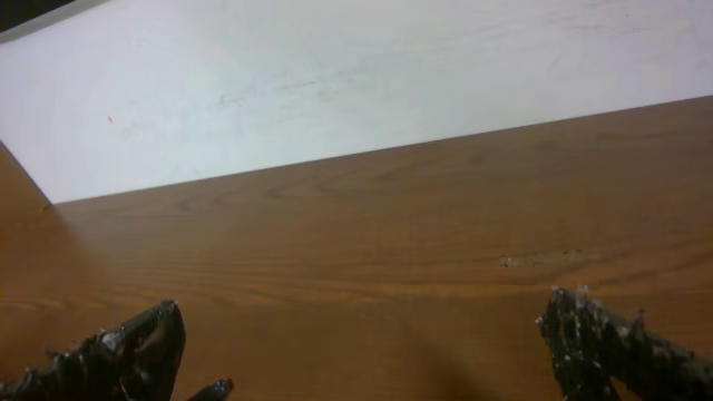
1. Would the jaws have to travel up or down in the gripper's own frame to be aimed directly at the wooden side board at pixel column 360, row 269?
Down
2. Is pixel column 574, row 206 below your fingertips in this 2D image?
No
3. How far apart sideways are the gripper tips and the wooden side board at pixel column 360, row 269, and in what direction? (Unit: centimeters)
0.6 cm to the right
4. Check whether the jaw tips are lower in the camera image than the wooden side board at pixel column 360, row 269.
Yes
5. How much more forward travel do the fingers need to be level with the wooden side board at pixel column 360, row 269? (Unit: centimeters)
Roughly 23.7 cm
